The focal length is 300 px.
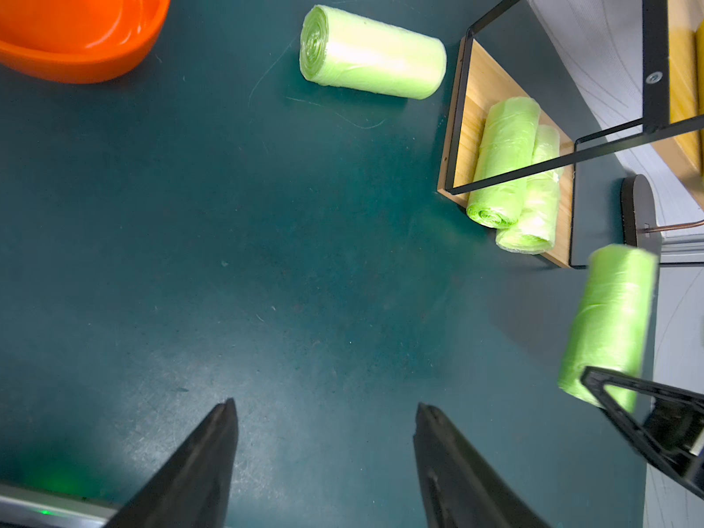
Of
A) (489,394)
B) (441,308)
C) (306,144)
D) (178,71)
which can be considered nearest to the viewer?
(178,71)

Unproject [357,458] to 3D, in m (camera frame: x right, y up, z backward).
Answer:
(0.003, -0.158, -0.263)

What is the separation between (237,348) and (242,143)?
145mm

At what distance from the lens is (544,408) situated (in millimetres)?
430

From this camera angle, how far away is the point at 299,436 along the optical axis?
9.22 inches

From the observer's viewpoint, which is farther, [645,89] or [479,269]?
[479,269]

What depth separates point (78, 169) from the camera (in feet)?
0.538

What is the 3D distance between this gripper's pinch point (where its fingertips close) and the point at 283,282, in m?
0.148

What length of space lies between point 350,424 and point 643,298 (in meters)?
0.281

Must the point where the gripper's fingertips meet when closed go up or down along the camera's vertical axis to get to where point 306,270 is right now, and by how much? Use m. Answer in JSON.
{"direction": "up", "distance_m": 0.043}

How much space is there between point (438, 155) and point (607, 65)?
1.370 feet

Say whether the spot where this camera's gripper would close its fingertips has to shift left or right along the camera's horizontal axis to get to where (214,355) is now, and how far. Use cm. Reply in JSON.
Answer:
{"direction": "left", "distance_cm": 8.9}

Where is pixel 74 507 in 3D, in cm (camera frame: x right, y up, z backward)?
(-15.7, -12.8, -15.7)

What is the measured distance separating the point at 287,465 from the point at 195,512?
0.179 m

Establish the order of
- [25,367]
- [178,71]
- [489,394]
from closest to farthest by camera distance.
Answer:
[25,367] → [178,71] → [489,394]

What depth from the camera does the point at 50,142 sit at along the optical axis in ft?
0.516

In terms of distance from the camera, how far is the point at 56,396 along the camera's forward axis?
0.510 feet

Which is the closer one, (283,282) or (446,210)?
(283,282)

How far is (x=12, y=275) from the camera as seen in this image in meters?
0.147

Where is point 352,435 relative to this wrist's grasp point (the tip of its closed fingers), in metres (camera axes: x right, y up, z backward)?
(0.007, -0.091, -0.165)

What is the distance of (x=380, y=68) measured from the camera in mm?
253

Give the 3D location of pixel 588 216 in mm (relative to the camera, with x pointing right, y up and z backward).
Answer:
(403, 77, -542)

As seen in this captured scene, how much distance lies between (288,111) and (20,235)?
0.630 feet

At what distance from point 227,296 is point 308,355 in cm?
8.0

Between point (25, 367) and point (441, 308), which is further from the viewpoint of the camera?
point (441, 308)

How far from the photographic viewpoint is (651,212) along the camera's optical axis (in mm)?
654

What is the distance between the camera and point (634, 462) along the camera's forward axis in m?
0.578
